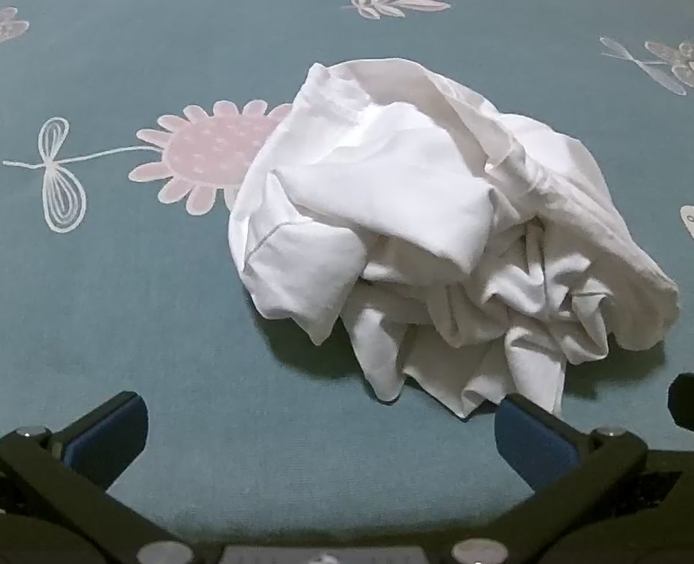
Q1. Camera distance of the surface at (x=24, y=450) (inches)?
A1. That's 3 inches.

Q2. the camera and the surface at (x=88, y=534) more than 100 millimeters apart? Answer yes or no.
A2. No

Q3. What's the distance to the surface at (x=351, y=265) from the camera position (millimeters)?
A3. 238 millimeters.

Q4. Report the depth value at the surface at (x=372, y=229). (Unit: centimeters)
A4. Around 23 centimeters.

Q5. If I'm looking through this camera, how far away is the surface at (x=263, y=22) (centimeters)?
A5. It's about 51 centimeters away.

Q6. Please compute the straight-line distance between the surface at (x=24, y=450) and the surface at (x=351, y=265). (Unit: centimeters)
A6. They're about 17 centimeters apart.

